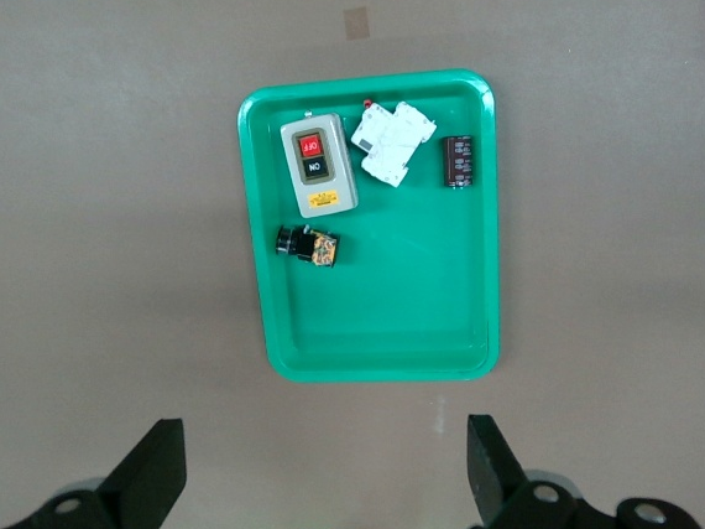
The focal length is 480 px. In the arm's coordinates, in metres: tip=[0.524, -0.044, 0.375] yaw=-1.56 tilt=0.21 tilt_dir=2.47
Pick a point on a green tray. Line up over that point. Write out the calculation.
Green tray: pixel (406, 307)
Going straight down, the gripper lands at: (394, 215)
Gap right in the picture ≈ 0.013 m
Gap up in the picture ≈ -0.107 m
Picture right, in the arm's axes = (cos(yaw), sin(yaw)) = (cos(-1.56), sin(-1.56)) = (0.011, -1.000)
Picture up, in the arm's axes = (-sin(yaw), cos(yaw)) = (1.000, 0.011)
Move = gap right · picture right + gap up · picture up = 0.013 · (0.011, -1.000) + (-0.107) · (1.000, 0.011) = (-0.107, -0.014) m
Goal = tip + move = (0.524, -0.044) + (-0.107, -0.014) = (0.417, -0.058) m
Distance to move = √((-0.107)² + (-0.014)²) = 0.108 m
Lined up before the move (within 0.02 m)? 0.108 ≥ 0.02, so no
